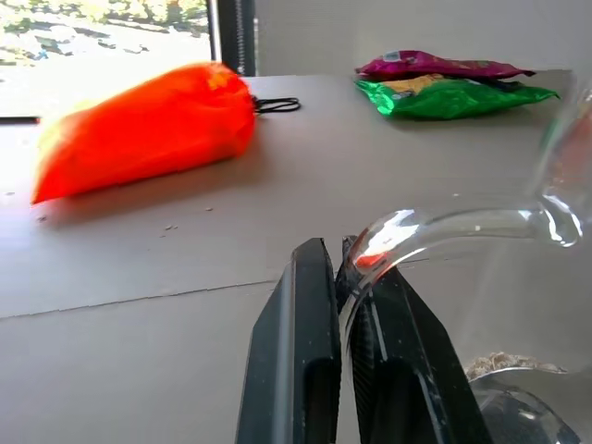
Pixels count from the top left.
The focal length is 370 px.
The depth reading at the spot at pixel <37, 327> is 6.4 inches.
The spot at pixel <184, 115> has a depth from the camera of 10.4 inches.
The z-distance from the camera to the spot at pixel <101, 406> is 5.2 inches.
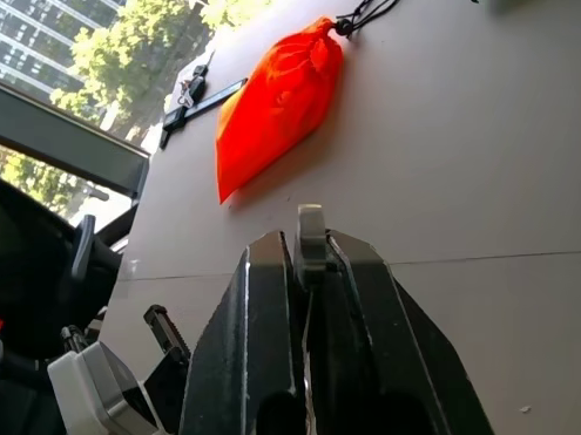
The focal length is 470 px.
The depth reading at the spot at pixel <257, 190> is 19.5 inches.
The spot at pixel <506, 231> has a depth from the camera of 10.9 inches.
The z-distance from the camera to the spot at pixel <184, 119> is 29.6 inches.
